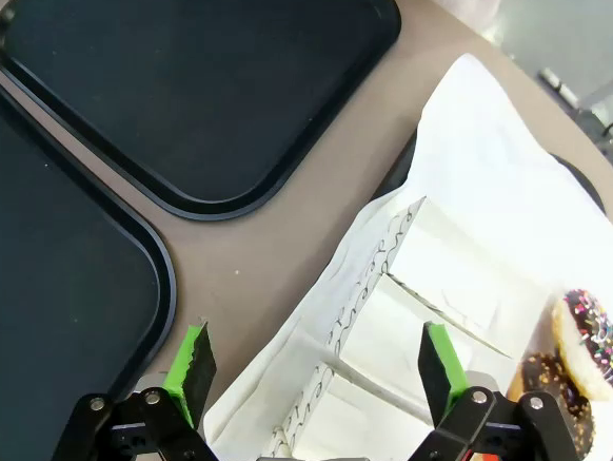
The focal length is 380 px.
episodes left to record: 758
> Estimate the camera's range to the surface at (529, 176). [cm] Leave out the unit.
25.4
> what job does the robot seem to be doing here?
handling or packing donuts
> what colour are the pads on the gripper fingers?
bright green
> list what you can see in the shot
Two dark trays, white paper liners or boxes, some donuts with toppings and a two-fingered gripper on a tan surface.
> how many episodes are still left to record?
There are 758 episodes left to record.
